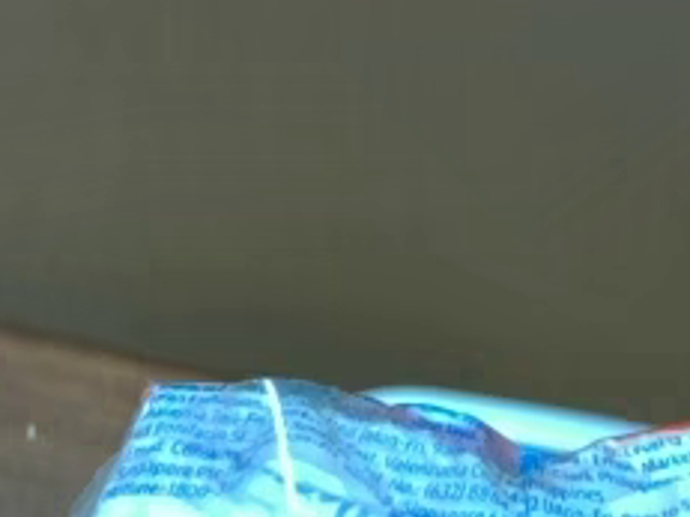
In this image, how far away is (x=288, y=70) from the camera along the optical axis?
24.1cm

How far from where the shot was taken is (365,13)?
222 millimetres

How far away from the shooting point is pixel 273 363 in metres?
0.305

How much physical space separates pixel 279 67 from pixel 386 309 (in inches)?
2.94

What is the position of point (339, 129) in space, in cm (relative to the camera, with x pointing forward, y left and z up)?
(24.5, 0.0, 3.2)

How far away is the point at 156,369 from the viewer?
0.309 m

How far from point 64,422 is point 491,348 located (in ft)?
0.406

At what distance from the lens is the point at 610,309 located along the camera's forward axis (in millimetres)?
240

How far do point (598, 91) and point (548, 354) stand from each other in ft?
0.268

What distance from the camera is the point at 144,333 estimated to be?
1.061 feet

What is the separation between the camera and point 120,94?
10.64 inches

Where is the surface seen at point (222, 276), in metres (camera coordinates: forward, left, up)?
(0.295, 0.034, -0.005)

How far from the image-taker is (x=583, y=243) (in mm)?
232

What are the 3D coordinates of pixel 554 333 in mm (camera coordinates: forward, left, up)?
(253, -56, -20)

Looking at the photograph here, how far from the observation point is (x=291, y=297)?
288 millimetres

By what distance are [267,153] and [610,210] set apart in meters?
0.091
